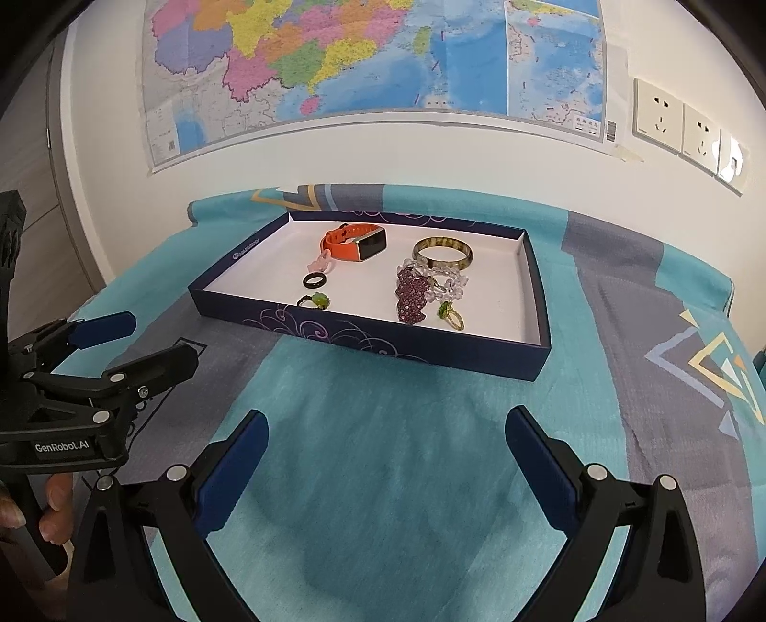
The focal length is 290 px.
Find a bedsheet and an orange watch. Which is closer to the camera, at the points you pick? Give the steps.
Bedsheet: at (387, 502), depth ≈ 12.5 cm
Orange watch: at (360, 247), depth ≈ 28.1 cm
Compare the depths: 12.5 < 28.1
Closer: bedsheet
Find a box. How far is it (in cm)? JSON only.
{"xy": [253, 286], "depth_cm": 27.1}
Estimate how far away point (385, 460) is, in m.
0.142
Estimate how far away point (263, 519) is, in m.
0.116
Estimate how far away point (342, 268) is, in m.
0.283
